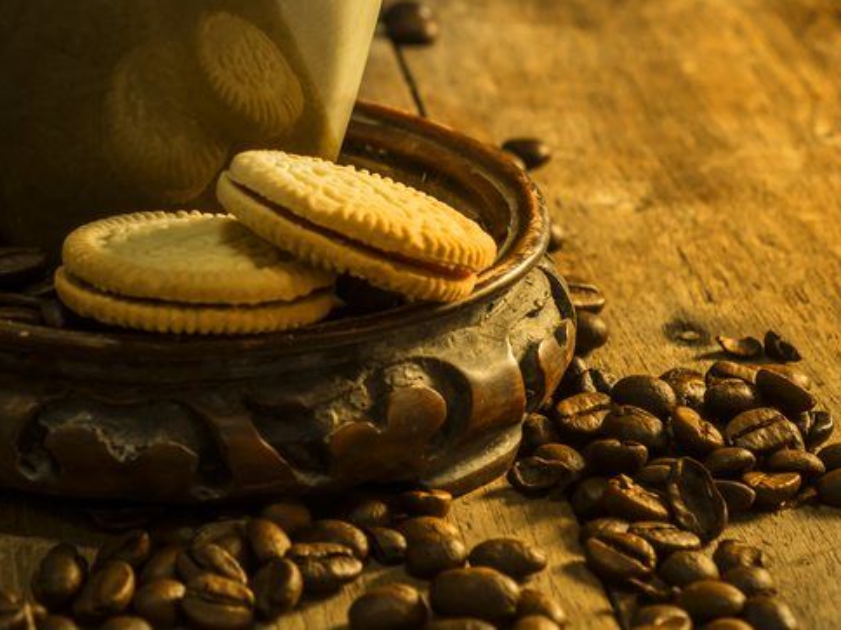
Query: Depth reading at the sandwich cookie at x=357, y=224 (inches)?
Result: 17.6
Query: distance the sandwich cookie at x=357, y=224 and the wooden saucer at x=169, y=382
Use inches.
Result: 1.6
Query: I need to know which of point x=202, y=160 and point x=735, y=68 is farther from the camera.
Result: point x=735, y=68
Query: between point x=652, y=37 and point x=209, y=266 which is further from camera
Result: point x=652, y=37
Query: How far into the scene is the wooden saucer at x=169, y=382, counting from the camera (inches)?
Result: 18.1
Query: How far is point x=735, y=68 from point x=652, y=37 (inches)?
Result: 1.0
